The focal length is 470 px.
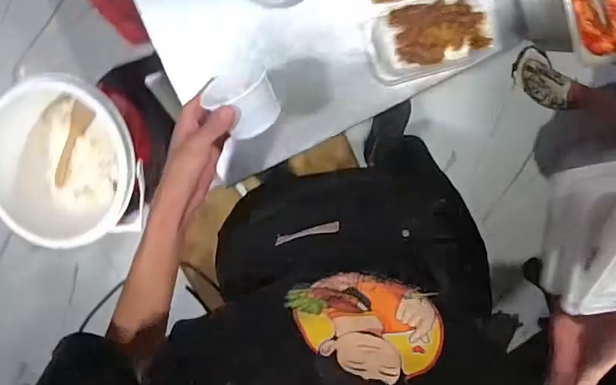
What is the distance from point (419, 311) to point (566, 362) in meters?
0.163

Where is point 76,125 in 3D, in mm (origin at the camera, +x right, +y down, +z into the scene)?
(-436, -116, 799)

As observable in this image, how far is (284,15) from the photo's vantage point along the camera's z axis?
0.601 m

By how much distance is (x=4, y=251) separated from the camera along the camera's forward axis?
133.6cm

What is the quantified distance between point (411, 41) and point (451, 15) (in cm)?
7.0

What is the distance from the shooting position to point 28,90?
644mm

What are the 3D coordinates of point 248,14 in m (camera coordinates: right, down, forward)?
(-0.080, -0.238, 0.595)

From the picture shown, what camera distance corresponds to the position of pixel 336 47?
61.7cm

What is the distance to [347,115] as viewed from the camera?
0.642m

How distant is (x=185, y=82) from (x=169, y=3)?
4.43 inches

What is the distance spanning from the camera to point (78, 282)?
1387 mm

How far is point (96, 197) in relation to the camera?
32.24 inches

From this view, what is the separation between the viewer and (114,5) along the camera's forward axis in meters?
1.063

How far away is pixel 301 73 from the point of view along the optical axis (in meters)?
0.621

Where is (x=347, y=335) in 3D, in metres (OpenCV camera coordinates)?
(0.027, 0.100, 0.315)
